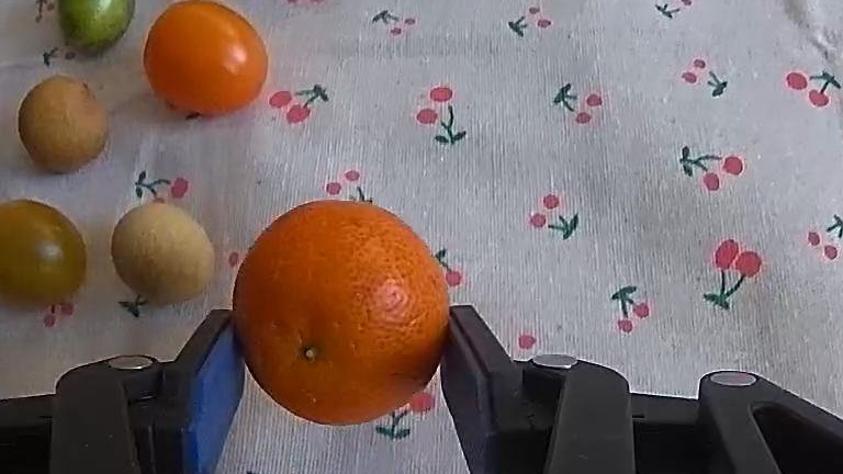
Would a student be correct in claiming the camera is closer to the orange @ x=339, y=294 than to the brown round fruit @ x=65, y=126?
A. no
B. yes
B
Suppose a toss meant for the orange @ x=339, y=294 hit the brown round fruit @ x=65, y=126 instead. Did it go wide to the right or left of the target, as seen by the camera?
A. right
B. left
B
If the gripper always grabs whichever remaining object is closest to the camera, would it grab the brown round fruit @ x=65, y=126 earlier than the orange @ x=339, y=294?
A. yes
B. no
B
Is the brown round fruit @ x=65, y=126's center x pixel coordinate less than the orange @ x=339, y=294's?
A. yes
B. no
A
